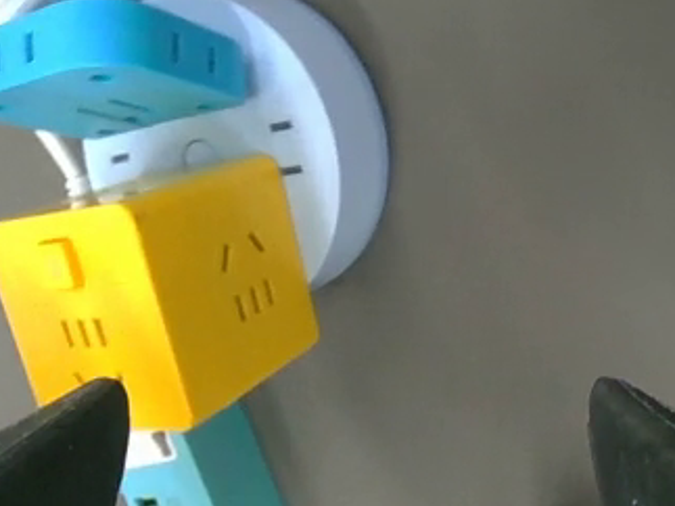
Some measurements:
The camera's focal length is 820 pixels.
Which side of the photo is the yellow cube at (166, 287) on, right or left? left
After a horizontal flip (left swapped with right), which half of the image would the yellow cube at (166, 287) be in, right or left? right
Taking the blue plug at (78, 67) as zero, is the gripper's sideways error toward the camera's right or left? right
